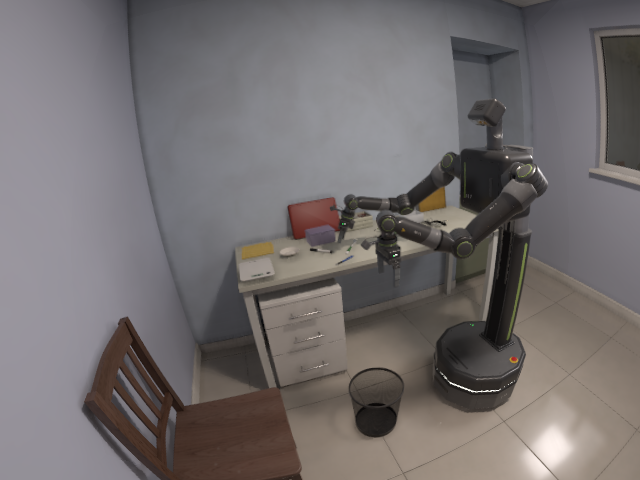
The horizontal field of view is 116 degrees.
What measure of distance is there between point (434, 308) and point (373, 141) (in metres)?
1.349

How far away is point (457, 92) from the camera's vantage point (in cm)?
242.9

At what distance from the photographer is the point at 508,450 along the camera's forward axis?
1095mm

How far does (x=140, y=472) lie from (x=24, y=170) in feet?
3.122

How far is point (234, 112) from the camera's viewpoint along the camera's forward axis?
1678mm

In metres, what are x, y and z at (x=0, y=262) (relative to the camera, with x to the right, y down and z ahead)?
(-0.654, 0.046, 0.411)

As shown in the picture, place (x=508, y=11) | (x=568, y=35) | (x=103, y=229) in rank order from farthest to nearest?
(x=508, y=11) > (x=568, y=35) > (x=103, y=229)

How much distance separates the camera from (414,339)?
2032mm

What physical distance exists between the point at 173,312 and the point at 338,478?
1.289 m

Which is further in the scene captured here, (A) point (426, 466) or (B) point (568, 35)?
(B) point (568, 35)

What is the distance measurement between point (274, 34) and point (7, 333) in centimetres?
186.6

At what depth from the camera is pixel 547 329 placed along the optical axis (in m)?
1.819

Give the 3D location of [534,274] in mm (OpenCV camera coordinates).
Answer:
(2044, 329, 2531)

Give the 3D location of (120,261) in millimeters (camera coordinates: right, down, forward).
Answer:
(-803, 87, 1101)

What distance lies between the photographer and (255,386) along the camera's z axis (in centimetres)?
177.6

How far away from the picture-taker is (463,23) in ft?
6.018

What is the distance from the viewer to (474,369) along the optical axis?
1358mm

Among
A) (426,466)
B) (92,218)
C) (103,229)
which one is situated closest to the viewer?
(92,218)

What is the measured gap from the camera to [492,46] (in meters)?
2.030

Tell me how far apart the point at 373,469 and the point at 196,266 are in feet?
5.056

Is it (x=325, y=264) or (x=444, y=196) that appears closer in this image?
(x=325, y=264)

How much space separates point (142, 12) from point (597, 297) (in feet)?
12.661

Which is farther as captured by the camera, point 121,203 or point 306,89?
point 306,89
